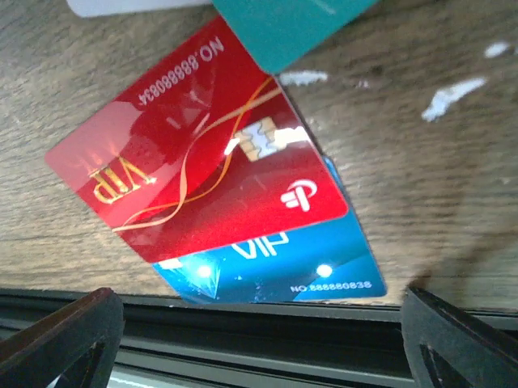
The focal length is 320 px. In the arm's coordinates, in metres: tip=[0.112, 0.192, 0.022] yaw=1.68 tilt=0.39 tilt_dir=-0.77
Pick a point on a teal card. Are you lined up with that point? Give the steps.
Teal card: at (278, 30)
Where the gripper would land: (275, 270)
Error right in the picture ≈ 0.000 m
Error up in the picture ≈ 0.073 m
Picture right, in the arm's axes = (cos(yaw), sin(yaw)) = (cos(1.68), sin(1.68)) = (-0.109, 0.994)
Picture up, in the arm's axes = (-sin(yaw), cos(yaw)) = (-0.994, -0.109)
Move = error right * picture right + error up * picture up = 0.000 * (-0.109, 0.994) + 0.073 * (-0.994, -0.109) = (-0.073, -0.008) m
Goal = tip + move = (0.112, 0.192) + (-0.073, -0.008) = (0.039, 0.184) m
Distance to move = sqrt((-0.073)^2 + (-0.008)^2) = 0.073 m
Lined up (within 0.02 m)? 0.073 >= 0.02, so no
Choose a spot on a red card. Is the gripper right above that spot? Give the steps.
Red card: at (200, 161)
Where the gripper would land: (275, 270)
Error right in the picture ≈ -0.022 m
Error up in the picture ≈ 0.041 m
Picture right, in the arm's axes = (cos(yaw), sin(yaw)) = (cos(1.68), sin(1.68)) = (-0.109, 0.994)
Picture up, in the arm's axes = (-sin(yaw), cos(yaw)) = (-0.994, -0.109)
Move = error right * picture right + error up * picture up = -0.022 * (-0.109, 0.994) + 0.041 * (-0.994, -0.109) = (-0.038, -0.026) m
Goal = tip + move = (0.112, 0.192) + (-0.038, -0.026) = (0.074, 0.166) m
Distance to move = sqrt((-0.038)^2 + (-0.026)^2) = 0.046 m
Lined up (within 0.02 m)? 0.046 >= 0.02, so no
